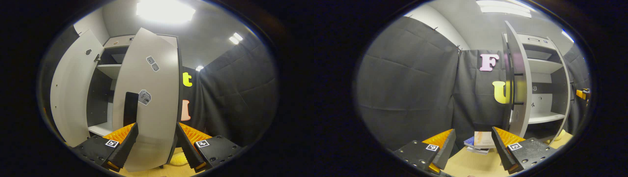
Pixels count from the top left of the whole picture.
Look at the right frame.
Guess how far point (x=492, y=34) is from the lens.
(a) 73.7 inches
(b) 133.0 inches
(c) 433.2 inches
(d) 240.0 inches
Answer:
(a) 73.7 inches
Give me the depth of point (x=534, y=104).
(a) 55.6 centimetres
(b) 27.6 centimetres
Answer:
(a) 55.6 centimetres
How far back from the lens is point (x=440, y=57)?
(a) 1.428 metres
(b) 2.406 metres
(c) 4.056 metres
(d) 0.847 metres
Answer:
(d) 0.847 metres
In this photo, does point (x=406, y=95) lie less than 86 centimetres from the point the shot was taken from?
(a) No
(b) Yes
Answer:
(b) Yes
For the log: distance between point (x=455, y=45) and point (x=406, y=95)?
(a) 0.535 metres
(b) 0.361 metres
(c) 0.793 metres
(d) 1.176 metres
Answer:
(d) 1.176 metres
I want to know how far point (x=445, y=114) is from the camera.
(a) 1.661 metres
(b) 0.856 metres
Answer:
(b) 0.856 metres
